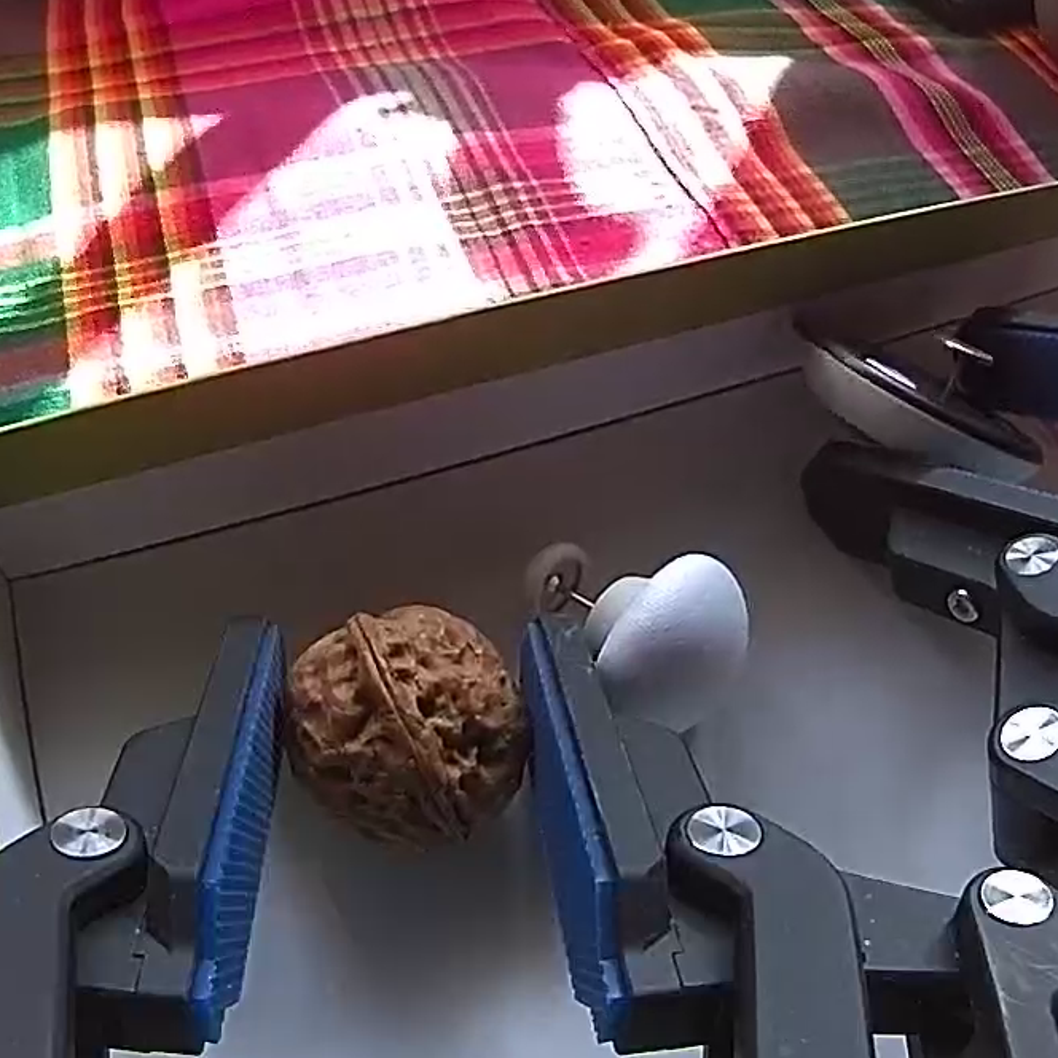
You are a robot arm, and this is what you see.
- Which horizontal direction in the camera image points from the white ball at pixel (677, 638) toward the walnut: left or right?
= left
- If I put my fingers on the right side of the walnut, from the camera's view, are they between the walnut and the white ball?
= yes
